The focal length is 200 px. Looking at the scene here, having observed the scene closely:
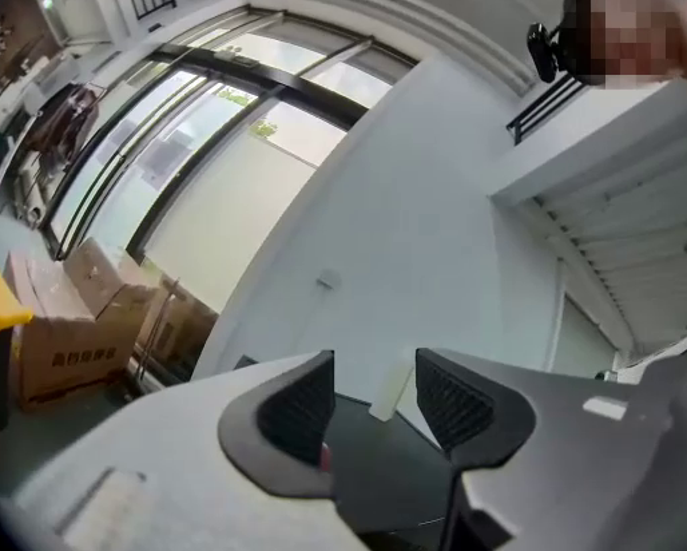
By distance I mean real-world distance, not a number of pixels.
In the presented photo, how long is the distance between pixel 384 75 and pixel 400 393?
3078 mm

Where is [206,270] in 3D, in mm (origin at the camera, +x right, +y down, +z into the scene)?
(-908, -13, 1245)

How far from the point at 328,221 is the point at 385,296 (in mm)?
495

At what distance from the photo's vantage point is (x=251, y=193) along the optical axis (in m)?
1.331

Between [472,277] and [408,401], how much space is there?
83.8 centimetres

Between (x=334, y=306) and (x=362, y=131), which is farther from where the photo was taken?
(x=362, y=131)

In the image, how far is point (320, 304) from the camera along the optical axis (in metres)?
0.989

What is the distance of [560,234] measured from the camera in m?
1.232

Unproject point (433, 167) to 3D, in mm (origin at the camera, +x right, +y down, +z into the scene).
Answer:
(614, -747, 1188)

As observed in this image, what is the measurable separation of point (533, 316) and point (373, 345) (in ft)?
4.433

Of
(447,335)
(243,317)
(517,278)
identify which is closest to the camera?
(243,317)

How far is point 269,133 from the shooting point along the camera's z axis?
4.650 feet

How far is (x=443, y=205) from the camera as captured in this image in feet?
3.800

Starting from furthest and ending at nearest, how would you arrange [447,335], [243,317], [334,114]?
[334,114], [447,335], [243,317]

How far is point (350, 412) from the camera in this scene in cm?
55.3

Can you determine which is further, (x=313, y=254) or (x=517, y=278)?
(x=517, y=278)

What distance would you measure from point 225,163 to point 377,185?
46.84 inches

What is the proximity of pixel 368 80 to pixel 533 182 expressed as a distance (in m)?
2.088

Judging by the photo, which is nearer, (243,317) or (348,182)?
(243,317)

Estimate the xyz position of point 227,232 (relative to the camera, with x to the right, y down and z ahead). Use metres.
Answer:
(-0.787, -0.276, 1.282)

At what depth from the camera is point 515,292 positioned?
117.4cm

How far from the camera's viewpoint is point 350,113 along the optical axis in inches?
55.17

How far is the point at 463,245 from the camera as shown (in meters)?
1.145
